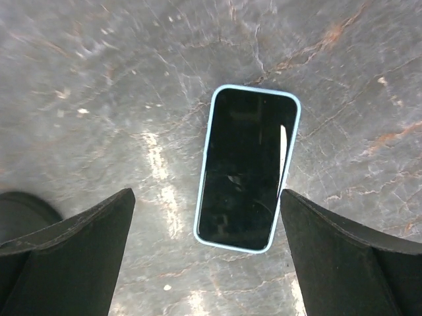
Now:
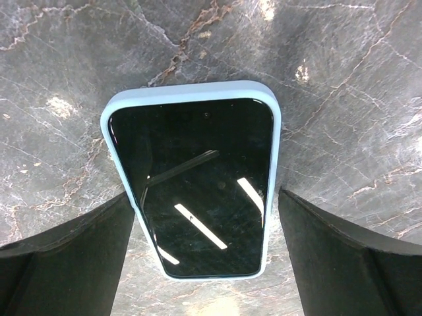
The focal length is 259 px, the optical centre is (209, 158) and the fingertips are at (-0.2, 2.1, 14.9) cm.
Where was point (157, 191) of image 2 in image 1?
[222, 146]
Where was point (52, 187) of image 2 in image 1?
[154, 123]
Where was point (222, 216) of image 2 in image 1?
[255, 177]
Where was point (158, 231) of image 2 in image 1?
[209, 181]
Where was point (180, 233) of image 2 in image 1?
[222, 186]
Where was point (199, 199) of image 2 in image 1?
[245, 159]
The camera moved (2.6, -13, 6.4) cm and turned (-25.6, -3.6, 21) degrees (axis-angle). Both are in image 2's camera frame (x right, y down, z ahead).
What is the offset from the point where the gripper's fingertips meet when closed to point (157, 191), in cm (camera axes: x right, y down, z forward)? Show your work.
Match in image 1: (222, 146)
Lens distortion: small
With the camera's turn undone = (222, 146) rotated by (25.6, 3.6, -21) degrees = (212, 13)
Disparity in y = 13 - 191 = -178 px
Pixels from centre = 13 - 158 = -145 px
Depth = (focal length * move down - pixels from centre * move ahead) / disparity = (259 * (-13) - (-145) * 6.4) / (-178) = (-3367 - (-928)) / (-178) = -2439 / (-178) = 13.7 cm
Right of the camera = (x - centre x) * depth / focal length = (157 - 209) * 13.7 / 259 = -2.8 cm
Down from the camera = (y - centre y) * depth / focal length = (191 - 158) * 13.7 / 259 = 1.7 cm
Offset = (right, down, depth) - fingertips = (-2.8, 1.7, 13.7) - (-0.2, 2.1, 14.9) = (-2.6, -0.4, -1.2) cm
Between the fingers? maybe
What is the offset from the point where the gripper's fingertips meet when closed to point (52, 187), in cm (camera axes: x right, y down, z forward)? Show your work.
Match in image 1: (154, 123)
Lens distortion: small
With the camera's turn undone = (154, 123) rotated by (25.6, 3.6, -21) degrees = (130, 17)
Disparity in y = 17 - 187 = -170 px
Pixels from centre = 17 - 158 = -141 px
Depth = (focal length * move down - pixels from centre * move ahead) / disparity = (259 * (-13) - (-141) * 6.4) / (-170) = (-3367 - (-902.4)) / (-170) = -2464.6 / (-170) = 14.5 cm
Right of the camera = (x - centre x) * depth / focal length = (52 - 209) * 14.5 / 259 = -8.8 cm
Down from the camera = (y - centre y) * depth / focal length = (187 - 158) * 14.5 / 259 = 1.6 cm
Offset = (right, down, depth) - fingertips = (-8.8, 1.6, 14.5) - (-0.2, 2.1, 14.9) = (-8.6, -0.5, -0.4) cm
Between the fingers? no
